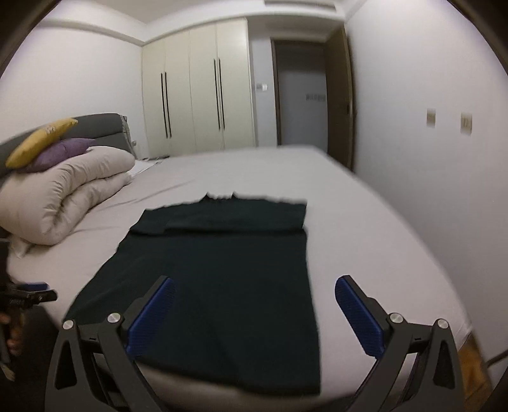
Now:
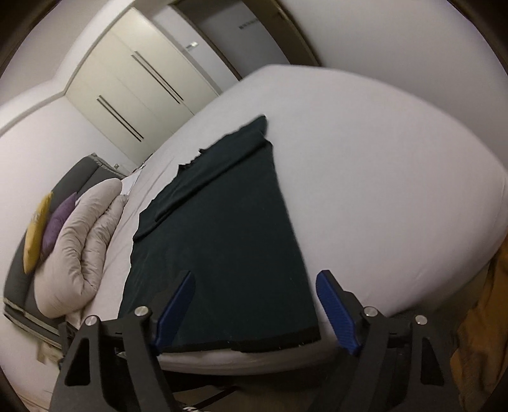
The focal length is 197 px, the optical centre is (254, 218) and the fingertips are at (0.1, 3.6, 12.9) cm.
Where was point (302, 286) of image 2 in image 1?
[313, 355]
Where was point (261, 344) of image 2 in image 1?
[260, 388]
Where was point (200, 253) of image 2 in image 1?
[208, 292]
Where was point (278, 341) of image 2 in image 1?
[278, 389]
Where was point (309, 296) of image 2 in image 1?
[317, 364]
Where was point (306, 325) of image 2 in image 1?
[308, 383]
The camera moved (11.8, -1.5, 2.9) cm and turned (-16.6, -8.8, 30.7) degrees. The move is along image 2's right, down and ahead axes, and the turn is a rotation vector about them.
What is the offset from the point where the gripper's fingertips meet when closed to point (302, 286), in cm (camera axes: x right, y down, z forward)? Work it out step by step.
Match in image 1: (313, 355)
Lens distortion: too large to triangulate
Depth by eye ≈ 17.5 cm
Right of the camera ≈ 4.5 cm
Down from the camera ≈ 6.4 cm
From the fingertips = (right, down, depth) − fingertips = (4.5, 6.4, 17.5) − (0.1, 3.6, 12.9) = (4.4, 2.8, 4.6) cm
If I closed now, would that point be between the fingertips? no
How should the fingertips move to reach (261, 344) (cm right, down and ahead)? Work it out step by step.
Match in image 1: (260, 388)
Lens distortion: too large to triangulate
Depth by eye ≈ 15.7 cm
Right of the camera ≈ 0.6 cm
Down from the camera ≈ 11.7 cm
From the fingertips = (right, down, depth) − fingertips = (0.6, 11.7, 15.7) − (0.1, 3.6, 12.9) = (0.5, 8.1, 2.8) cm
If I closed now, would that point be between the fingertips? no
